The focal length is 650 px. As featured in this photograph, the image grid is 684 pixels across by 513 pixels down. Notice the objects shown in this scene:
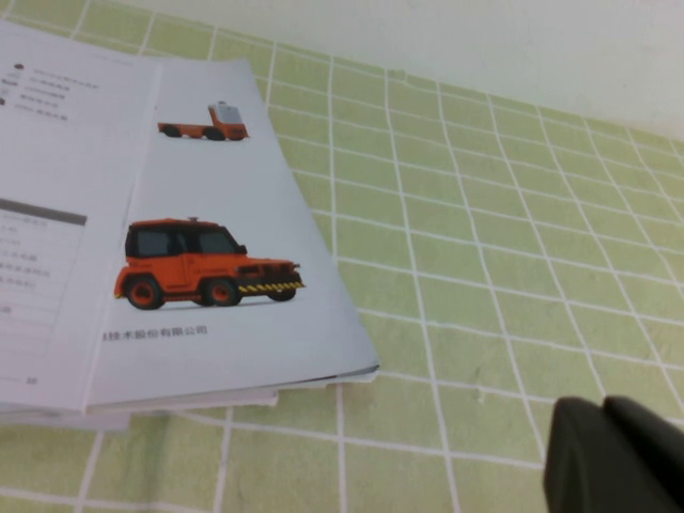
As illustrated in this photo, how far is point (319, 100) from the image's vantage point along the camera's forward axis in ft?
1.668

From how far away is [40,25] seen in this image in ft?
1.528

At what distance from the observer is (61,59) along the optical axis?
1.415 ft

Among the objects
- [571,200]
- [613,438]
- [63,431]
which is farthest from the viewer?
[571,200]

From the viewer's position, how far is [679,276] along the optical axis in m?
0.474

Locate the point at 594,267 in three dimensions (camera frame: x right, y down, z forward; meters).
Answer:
(0.176, -0.002, 0.451)

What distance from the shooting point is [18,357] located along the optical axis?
25.8 centimetres

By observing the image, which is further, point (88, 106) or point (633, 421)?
point (88, 106)

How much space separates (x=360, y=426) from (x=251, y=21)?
15.10 inches

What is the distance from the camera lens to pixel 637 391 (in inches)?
14.62

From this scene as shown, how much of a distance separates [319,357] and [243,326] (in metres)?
0.040

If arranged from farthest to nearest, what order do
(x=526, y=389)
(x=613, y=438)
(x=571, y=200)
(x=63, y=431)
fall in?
(x=571, y=200) > (x=526, y=389) > (x=63, y=431) > (x=613, y=438)

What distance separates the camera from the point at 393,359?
33.4cm

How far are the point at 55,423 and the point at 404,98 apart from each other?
39.9cm

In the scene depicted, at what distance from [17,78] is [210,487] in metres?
0.287

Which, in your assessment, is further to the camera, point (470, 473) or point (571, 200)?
point (571, 200)

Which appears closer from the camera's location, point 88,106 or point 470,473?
point 470,473

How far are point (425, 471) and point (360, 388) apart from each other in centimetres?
4.9

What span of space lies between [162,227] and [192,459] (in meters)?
0.133

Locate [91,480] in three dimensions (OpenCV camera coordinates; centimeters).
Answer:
(-9.3, 7.8, 24.4)

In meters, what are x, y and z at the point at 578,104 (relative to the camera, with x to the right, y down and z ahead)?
(0.226, -0.157, 0.618)

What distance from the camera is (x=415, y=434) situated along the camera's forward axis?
0.304m

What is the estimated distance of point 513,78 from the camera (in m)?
0.594
